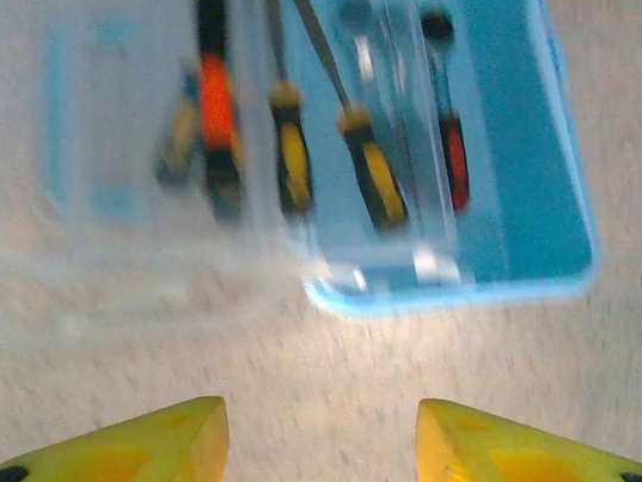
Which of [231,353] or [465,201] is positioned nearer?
[231,353]

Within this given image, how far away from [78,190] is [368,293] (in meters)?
0.181

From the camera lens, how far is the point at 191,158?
0.194 meters

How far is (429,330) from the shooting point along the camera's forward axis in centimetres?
28.9

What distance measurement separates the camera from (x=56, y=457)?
6.5 centimetres

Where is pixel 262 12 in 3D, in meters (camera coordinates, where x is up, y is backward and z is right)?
(0.114, -0.234, -0.029)

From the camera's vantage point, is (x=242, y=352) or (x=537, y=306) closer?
(x=242, y=352)

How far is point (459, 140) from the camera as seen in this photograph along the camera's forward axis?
0.992ft

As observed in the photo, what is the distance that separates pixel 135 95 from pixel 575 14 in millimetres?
338

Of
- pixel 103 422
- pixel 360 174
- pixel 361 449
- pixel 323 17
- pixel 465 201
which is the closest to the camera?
pixel 360 174

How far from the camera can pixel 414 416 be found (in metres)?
0.275

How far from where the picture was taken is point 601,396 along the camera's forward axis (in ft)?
0.986

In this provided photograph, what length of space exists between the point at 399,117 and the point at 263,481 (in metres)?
0.235

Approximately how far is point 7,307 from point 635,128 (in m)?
0.441

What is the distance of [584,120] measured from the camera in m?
0.349

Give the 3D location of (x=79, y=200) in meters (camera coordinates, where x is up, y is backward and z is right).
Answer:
(0.024, -0.268, -0.140)

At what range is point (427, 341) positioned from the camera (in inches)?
11.31

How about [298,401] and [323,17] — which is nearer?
[298,401]

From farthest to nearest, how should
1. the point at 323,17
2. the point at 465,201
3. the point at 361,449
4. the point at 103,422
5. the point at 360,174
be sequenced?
the point at 323,17
the point at 465,201
the point at 361,449
the point at 103,422
the point at 360,174

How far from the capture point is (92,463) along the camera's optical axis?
68mm

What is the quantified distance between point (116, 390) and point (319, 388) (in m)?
0.113

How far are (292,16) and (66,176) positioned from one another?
15.8 cm

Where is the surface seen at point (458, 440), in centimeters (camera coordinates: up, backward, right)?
(-3.1, -7.1, 2.1)
